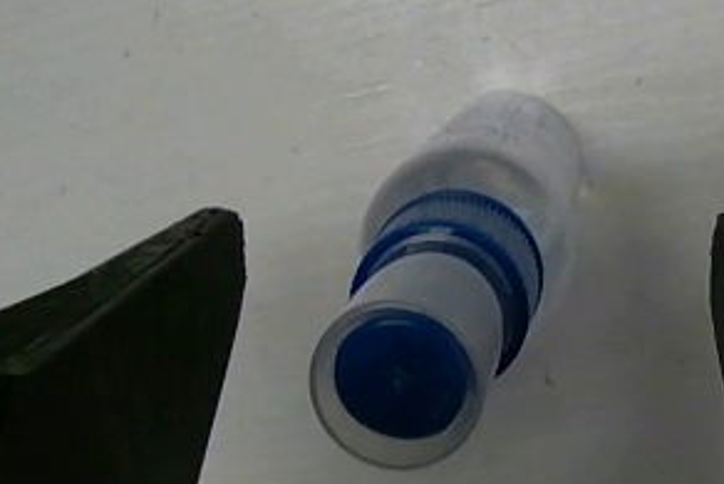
(1) How much is the width of the blue cap at [402, 371]?
Solution: 0.013 m
(2) Quick one: depth of the blue cap at [402, 371]?
Solution: 0.094 m
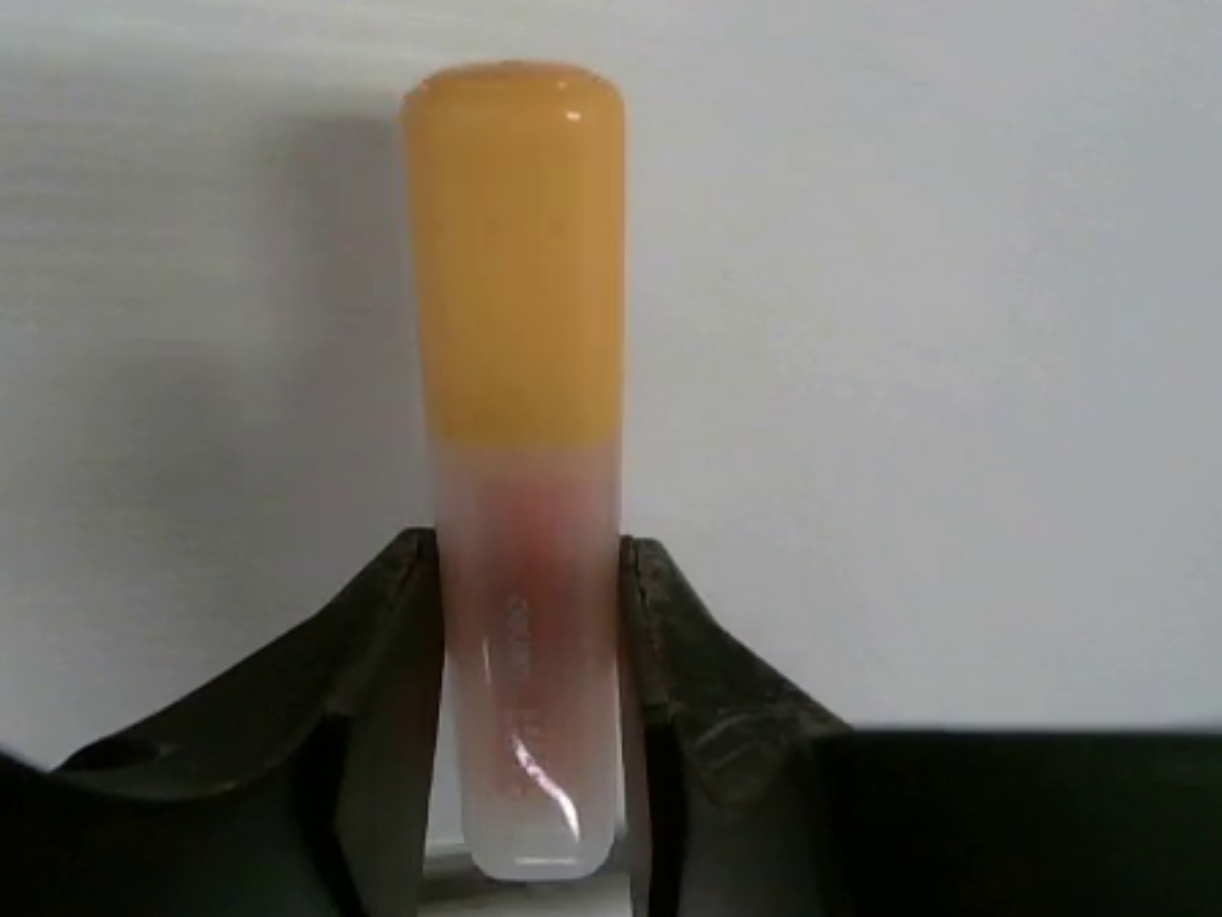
(3) How much is the width of the orange-capped pink highlighter?
Solution: 0.023 m
(4) Quick one: depth of the orange-capped pink highlighter?
Solution: 0.110 m
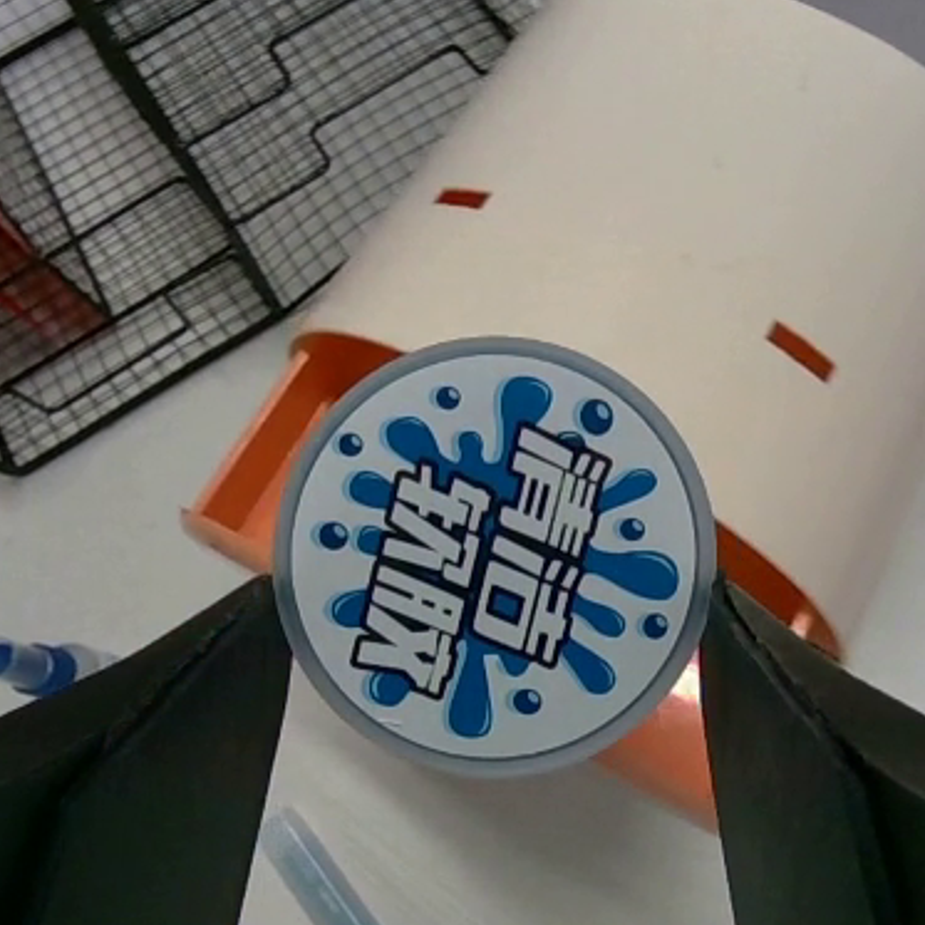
(5) How much is the width of the blue splash label?
Solution: 0.063 m
(6) Quick one: depth of the blue splash label?
Solution: 0.140 m
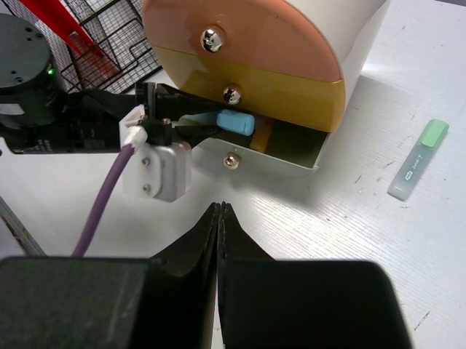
(7) Quick one: depth of the mint-green highlighter?
Solution: 0.350 m
